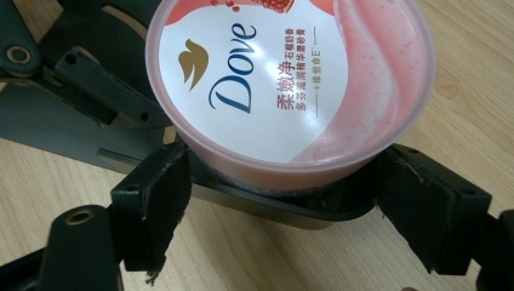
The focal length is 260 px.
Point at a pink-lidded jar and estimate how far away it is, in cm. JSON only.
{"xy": [291, 80], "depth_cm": 7.3}
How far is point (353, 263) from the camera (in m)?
0.13
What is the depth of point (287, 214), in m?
0.10
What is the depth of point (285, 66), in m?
0.07
